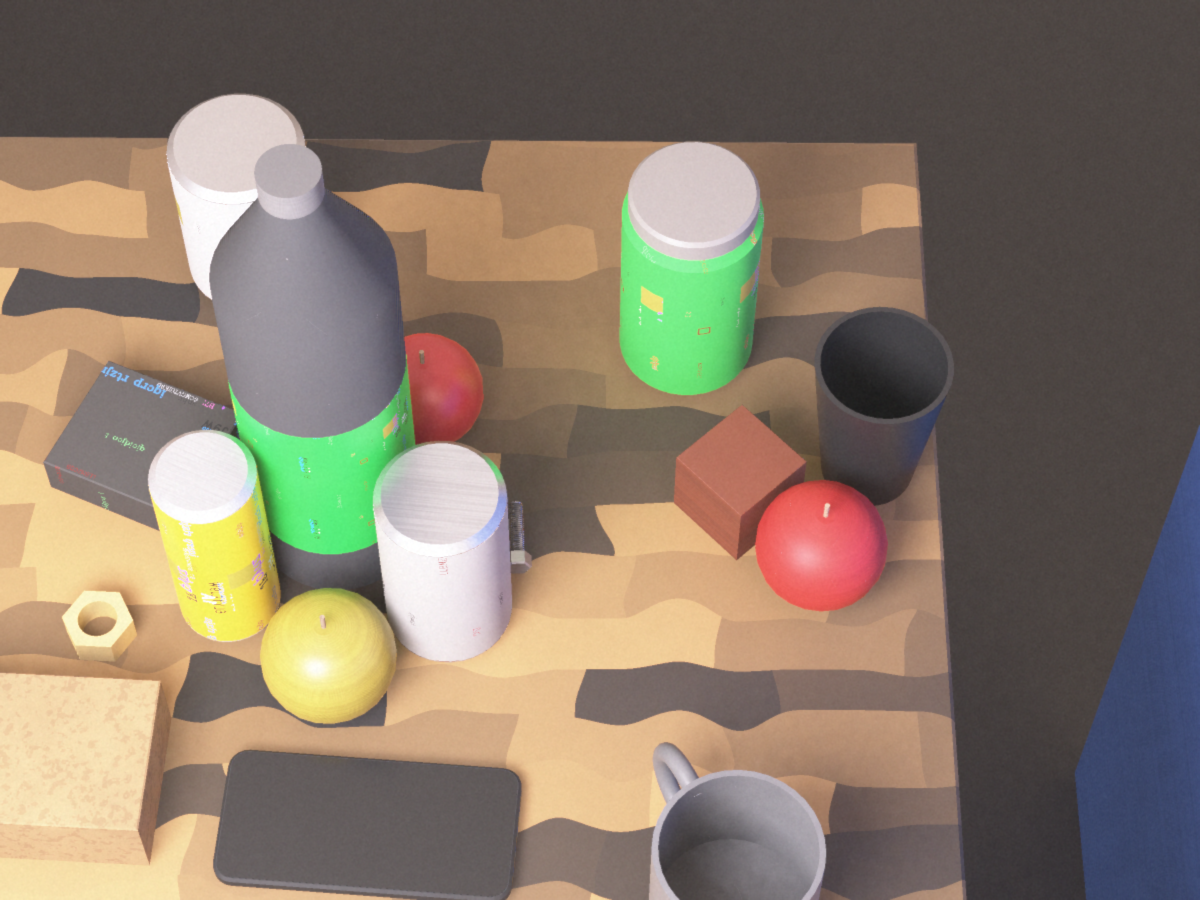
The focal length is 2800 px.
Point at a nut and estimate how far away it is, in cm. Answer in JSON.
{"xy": [95, 609], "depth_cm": 146.9}
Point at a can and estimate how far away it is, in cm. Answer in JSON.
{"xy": [444, 550], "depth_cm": 136.1}
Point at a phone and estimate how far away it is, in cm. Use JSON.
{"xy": [368, 827], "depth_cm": 140.7}
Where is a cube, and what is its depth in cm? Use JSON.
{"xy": [735, 479], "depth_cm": 146.6}
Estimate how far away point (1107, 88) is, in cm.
280.7
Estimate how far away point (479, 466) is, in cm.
138.4
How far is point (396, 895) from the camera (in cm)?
139.1
